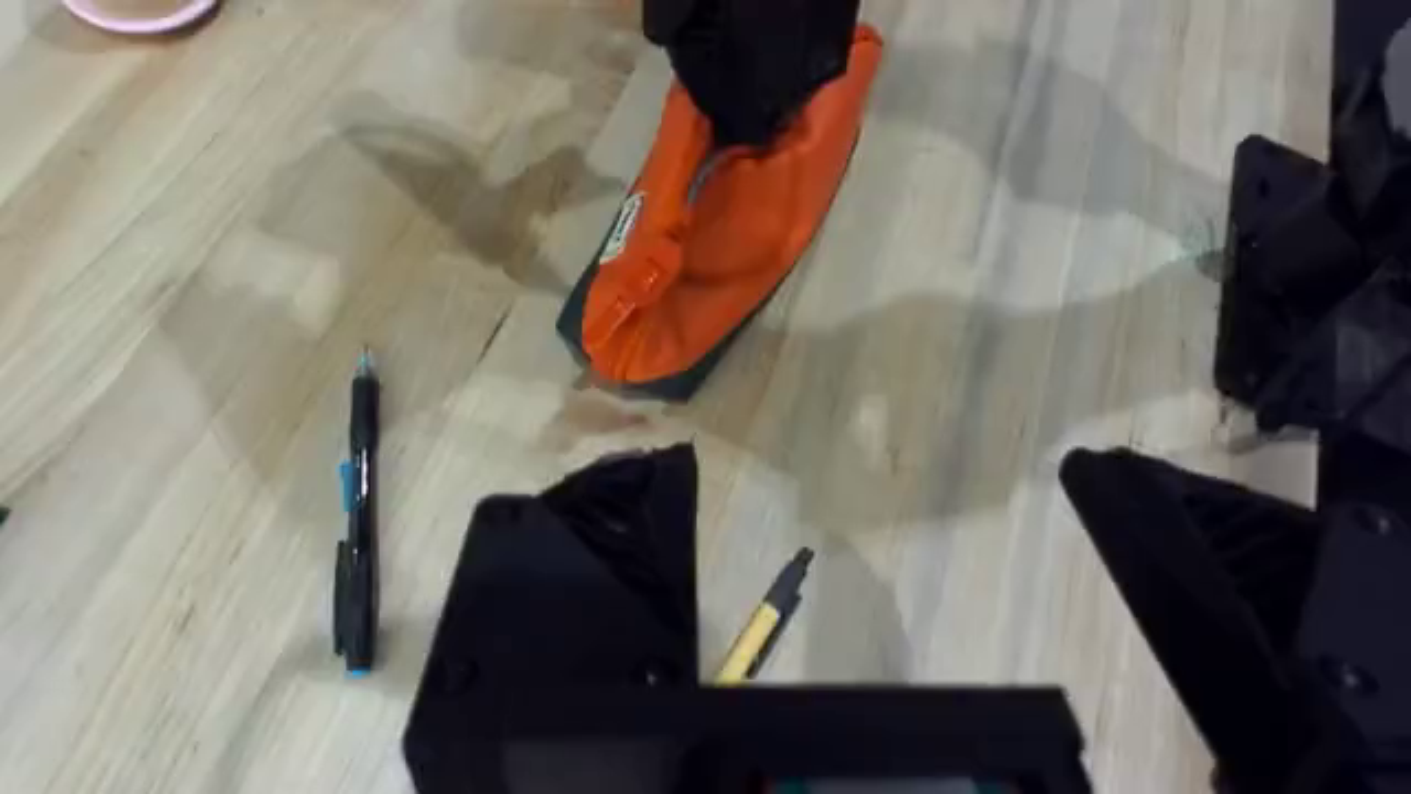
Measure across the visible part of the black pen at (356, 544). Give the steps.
True size ≈ 13.1 cm
Opposite edges: (356, 373), (356, 676)
Size in the image = 676 − 373 = 303 px
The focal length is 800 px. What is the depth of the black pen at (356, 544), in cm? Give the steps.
Depth = focal length × true size / size in the image = 800 × 13.1 / 303 = 34.6 cm
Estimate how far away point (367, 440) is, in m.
0.357
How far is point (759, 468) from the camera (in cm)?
39.6
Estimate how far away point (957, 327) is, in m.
0.448
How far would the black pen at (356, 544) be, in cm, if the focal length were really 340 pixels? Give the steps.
Depth = focal length × true size / size in the image = 340 × 13.1 / 303 = 14.7 cm
